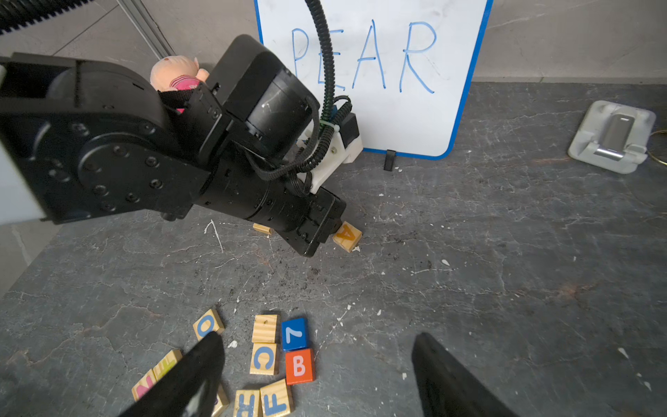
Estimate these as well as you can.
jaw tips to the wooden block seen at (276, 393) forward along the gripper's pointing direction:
8 centimetres
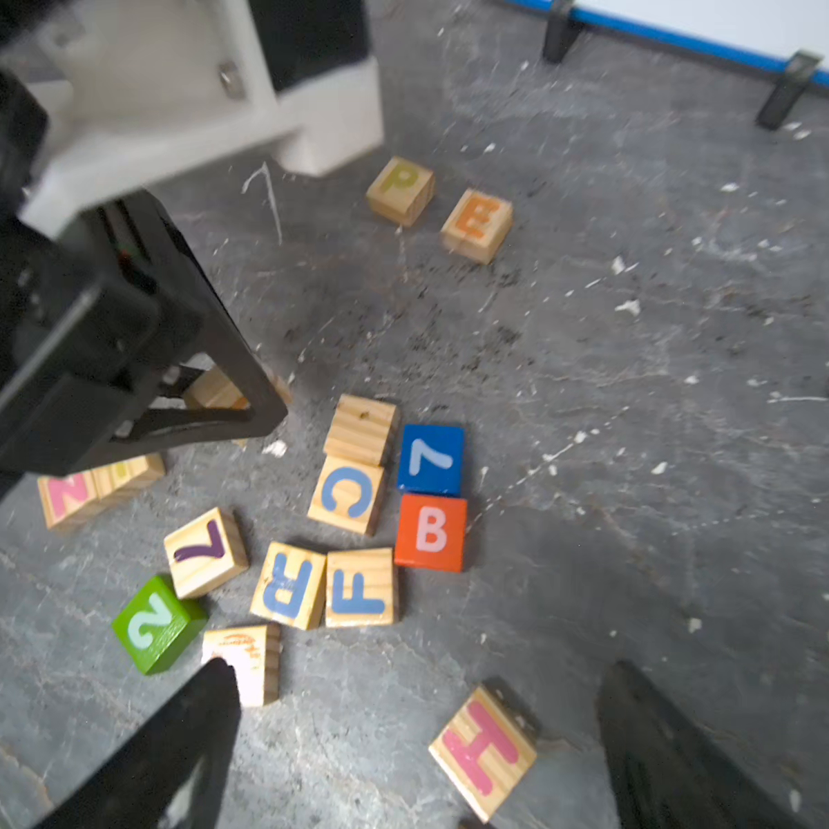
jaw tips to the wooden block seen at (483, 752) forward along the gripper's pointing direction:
4 centimetres
